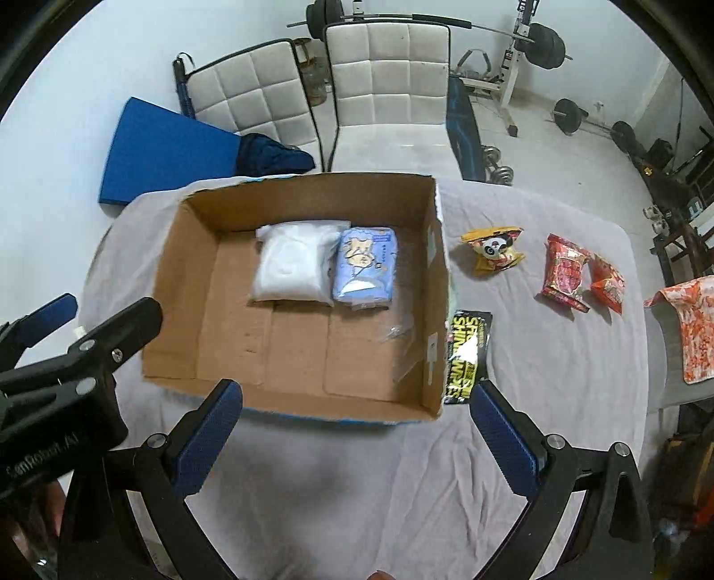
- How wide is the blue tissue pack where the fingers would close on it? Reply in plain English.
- Looks like 70 mm.
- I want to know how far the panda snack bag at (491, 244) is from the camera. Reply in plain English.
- Maybe 305 mm.
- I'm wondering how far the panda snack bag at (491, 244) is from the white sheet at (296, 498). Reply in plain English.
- About 406 mm.
